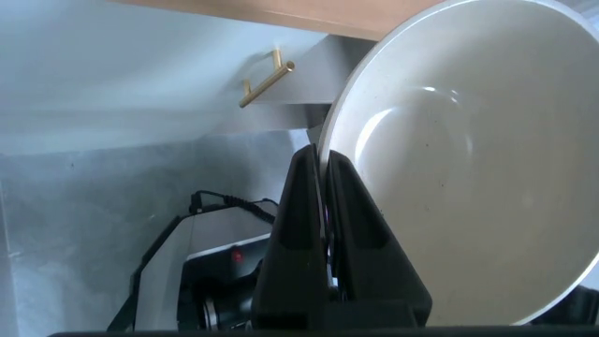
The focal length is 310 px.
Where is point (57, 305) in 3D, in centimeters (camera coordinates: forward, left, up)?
(73.0, 58.3, -32.3)

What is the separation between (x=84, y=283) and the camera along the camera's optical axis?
0.757m

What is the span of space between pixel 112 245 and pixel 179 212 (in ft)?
0.601

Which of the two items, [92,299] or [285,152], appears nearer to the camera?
[92,299]

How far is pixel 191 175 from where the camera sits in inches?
35.27

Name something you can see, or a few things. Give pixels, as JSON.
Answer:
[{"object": "bowl", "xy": [468, 160]}]

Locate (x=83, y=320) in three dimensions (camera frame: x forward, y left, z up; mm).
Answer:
(754, 536, -371)

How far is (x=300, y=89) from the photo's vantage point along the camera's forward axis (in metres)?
0.655

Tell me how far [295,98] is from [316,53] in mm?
126

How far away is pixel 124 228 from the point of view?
810mm

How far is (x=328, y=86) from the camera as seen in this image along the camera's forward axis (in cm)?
69.4

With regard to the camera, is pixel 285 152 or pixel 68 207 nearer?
pixel 68 207

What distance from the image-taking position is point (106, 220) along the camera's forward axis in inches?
30.99

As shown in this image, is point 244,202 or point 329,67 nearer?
point 329,67

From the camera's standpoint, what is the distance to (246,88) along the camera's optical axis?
412 mm

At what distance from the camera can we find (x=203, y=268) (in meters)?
0.777

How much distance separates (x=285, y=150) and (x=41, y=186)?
0.665 meters

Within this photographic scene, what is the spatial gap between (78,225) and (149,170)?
0.694 feet
